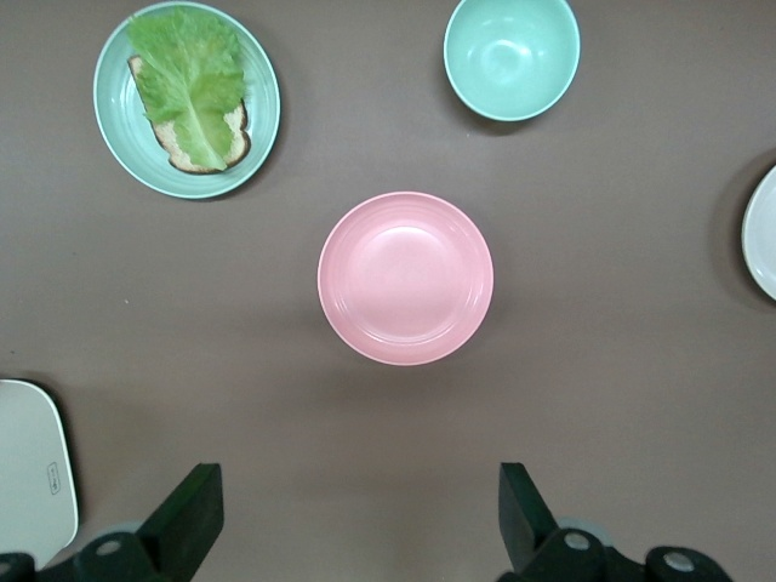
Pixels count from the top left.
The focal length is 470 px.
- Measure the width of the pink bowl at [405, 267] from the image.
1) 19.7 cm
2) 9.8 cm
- 1
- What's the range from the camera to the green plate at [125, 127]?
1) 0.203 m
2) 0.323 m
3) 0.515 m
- 3
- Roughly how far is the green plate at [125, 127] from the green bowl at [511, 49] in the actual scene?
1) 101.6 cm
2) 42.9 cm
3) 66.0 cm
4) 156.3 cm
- 2
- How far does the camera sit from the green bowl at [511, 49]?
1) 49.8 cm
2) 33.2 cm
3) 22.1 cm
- 1
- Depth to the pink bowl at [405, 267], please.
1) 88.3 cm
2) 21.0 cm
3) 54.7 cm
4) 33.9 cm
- 3
